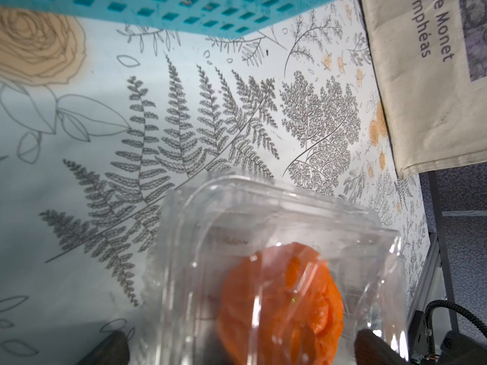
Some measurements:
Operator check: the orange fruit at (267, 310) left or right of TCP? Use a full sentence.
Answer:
To bring the tool in line with the orange fruit at (267, 310), nudge it right.
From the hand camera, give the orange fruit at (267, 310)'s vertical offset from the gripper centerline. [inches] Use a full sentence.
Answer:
Measured in the wrist cam image, the orange fruit at (267, 310)'s vertical distance from the end effector's aim line is 0.3 inches up.
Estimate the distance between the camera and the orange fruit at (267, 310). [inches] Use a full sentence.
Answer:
The distance from the camera to the orange fruit at (267, 310) is 3.8 inches.
